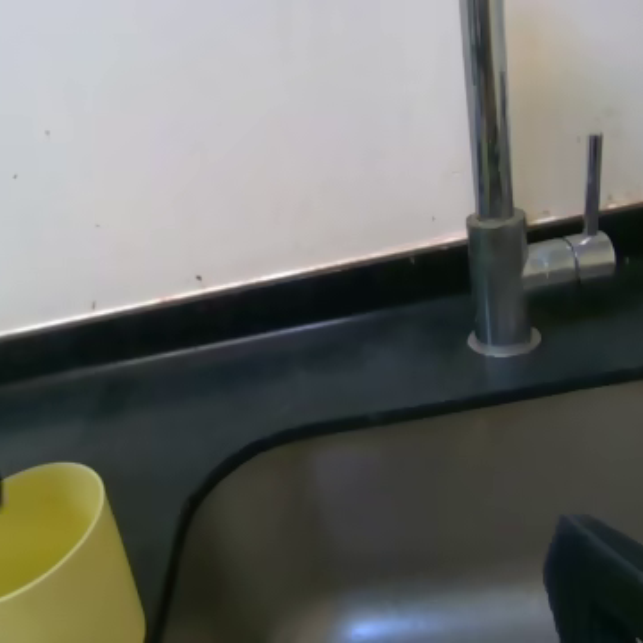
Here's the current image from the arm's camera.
To place the yellow cup at the faucet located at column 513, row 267, would a person move it down or up in the picture?

Up.

Imagine someone sliding the yellow cup over to the faucet. Right or left, in the image?

Right.

If the yellow cup stays put, does the faucet need a nudge closer to the camera or farther from the camera to meet it?

Closer.

